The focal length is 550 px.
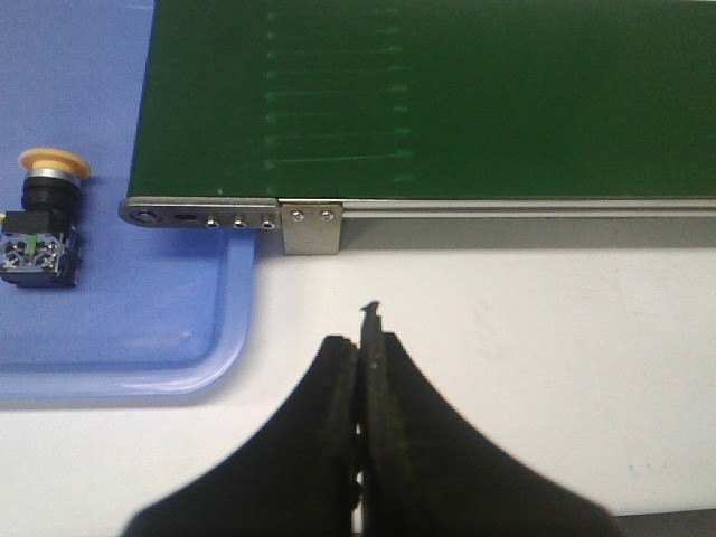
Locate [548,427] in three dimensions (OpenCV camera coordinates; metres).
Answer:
(0.110, 0.106, 0.319)

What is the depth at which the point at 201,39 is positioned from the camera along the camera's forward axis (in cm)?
32.0

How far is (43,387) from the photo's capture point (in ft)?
0.928

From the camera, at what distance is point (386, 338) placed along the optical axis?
0.114 meters

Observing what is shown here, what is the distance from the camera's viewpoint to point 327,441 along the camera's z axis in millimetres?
76

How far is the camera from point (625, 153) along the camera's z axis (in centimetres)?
31.2

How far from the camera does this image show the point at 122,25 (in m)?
0.403

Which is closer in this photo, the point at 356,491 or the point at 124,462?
the point at 356,491

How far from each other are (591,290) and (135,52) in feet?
1.160

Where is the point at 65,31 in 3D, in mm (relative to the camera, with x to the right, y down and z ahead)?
(-211, -152, 398)

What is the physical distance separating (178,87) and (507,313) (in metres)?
0.236

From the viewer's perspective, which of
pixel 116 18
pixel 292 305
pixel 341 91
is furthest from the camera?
pixel 116 18

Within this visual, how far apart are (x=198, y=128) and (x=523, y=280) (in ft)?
0.717

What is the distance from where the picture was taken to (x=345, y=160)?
29.8cm

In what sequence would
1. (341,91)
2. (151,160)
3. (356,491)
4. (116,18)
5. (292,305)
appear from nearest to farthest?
(356,491) → (151,160) → (341,91) → (292,305) → (116,18)

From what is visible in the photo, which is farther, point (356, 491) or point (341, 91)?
point (341, 91)

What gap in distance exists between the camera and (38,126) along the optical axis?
36.9 cm

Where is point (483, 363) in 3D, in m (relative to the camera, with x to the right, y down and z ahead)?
(0.075, 0.072, 0.331)

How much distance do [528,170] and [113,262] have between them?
0.251 metres

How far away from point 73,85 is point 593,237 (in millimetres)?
370

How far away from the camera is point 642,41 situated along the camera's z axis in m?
0.344

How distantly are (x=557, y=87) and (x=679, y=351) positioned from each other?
7.09 inches

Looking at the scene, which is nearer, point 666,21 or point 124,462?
point 124,462
